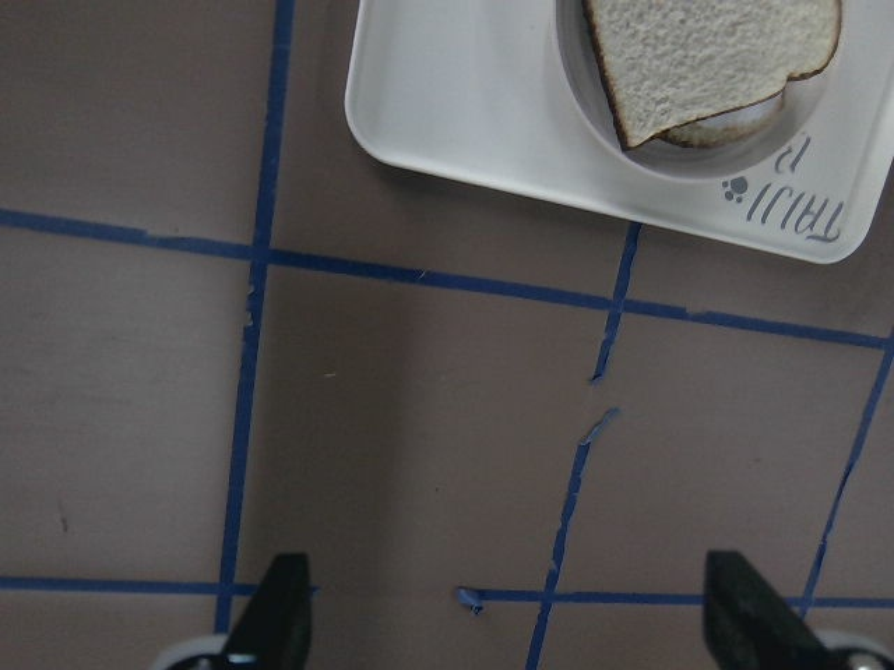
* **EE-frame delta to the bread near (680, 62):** right: 12.3 centimeters, then up: 19.5 centimeters, then forward: 25.0 centimeters
